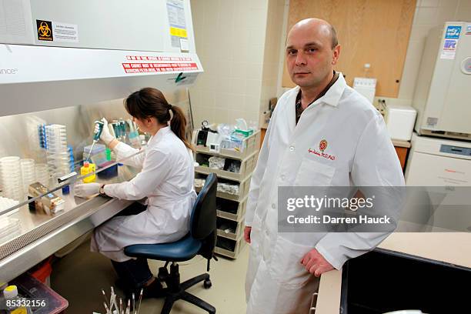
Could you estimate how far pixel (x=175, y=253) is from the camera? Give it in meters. 2.08 m
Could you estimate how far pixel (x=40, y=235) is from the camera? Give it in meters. 1.70 m
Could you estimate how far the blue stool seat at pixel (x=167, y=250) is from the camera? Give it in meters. 2.10 m
